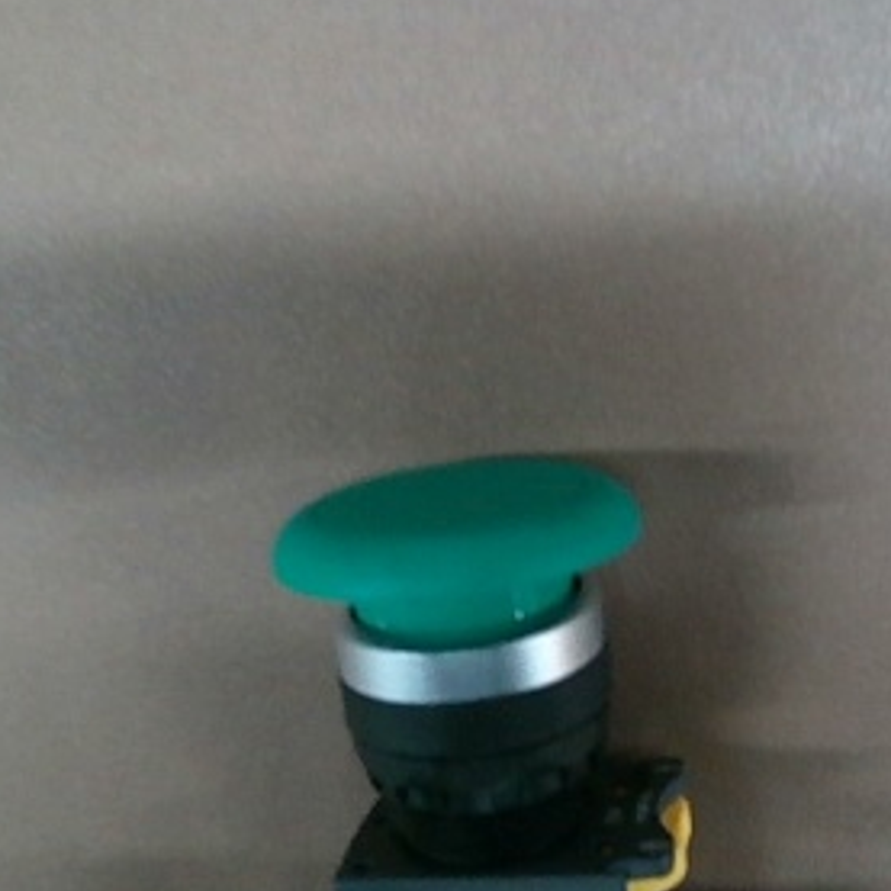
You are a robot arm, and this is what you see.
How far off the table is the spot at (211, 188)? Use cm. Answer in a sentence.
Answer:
Relative to the table, the height of the spot at (211, 188) is 0.0 centimeters.
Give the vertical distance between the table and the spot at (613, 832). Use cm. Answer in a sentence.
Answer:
Measured up from the table, the spot at (613, 832) is at 2.1 centimeters.
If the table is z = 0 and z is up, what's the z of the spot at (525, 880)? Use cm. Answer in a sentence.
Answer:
Measured up from the table, the spot at (525, 880) is at 2.8 centimeters.
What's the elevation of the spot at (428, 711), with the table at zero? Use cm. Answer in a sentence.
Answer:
Relative to the table, the height of the spot at (428, 711) is 2.7 centimeters.
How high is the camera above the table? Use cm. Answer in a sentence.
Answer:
The lens's height over the table is 14.0 centimeters.
